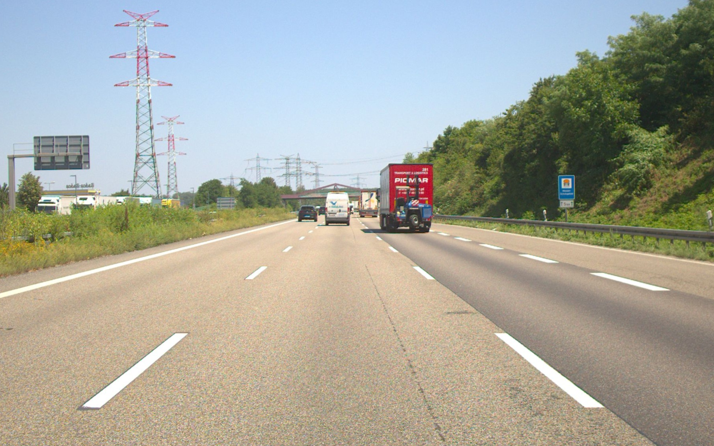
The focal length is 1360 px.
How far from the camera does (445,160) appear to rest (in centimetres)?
7821

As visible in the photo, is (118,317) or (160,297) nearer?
(118,317)

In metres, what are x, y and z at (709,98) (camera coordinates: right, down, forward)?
(20.52, -7.20, 79.38)

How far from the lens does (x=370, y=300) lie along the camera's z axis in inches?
841

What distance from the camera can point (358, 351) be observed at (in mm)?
14138

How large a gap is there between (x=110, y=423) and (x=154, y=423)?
31cm

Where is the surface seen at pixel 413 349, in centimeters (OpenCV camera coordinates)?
(60, 132, 1439)

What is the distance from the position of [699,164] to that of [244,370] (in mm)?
59742

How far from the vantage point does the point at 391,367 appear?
501 inches

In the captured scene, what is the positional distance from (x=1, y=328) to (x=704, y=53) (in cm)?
6765

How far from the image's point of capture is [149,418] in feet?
31.9

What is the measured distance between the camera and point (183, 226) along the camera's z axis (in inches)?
2309

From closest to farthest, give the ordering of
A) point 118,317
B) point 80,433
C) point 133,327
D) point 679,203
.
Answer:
point 80,433
point 133,327
point 118,317
point 679,203

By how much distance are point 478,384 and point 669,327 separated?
597 cm

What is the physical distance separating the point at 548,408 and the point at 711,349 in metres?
4.73

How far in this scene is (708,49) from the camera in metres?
78.7

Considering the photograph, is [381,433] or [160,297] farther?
[160,297]

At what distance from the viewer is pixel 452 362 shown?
43.3 feet

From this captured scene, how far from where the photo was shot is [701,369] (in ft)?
41.0

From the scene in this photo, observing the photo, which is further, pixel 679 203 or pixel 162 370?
pixel 679 203

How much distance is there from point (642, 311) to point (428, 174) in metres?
59.4

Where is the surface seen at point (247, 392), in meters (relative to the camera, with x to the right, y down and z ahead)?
(-0.89, 1.37, 11.09)

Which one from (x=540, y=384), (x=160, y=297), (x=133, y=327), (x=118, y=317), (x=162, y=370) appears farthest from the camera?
(x=160, y=297)
